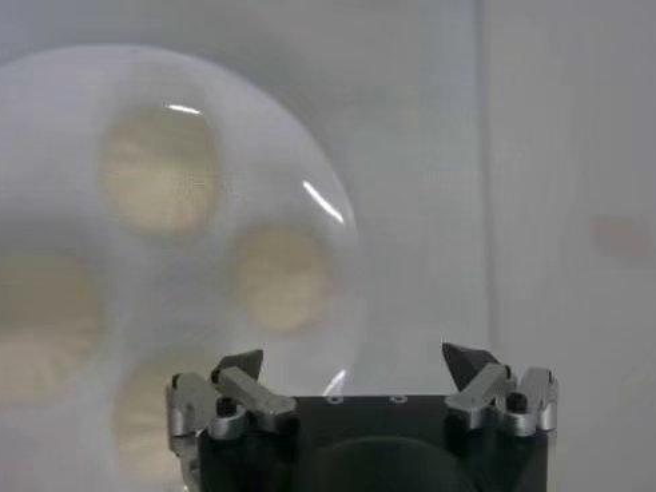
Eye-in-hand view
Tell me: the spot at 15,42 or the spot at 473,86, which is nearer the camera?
The spot at 15,42.
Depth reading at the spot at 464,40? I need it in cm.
~52.4cm.
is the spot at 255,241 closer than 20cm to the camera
No.
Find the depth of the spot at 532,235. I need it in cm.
~50.3cm.
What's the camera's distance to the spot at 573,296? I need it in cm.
~46.4cm.
